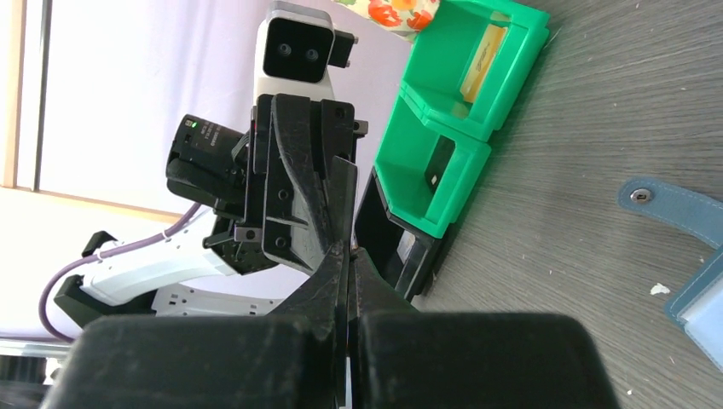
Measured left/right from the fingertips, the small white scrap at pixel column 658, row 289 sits 0.176 metres right.
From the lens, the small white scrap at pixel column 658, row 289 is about 0.210 metres away.
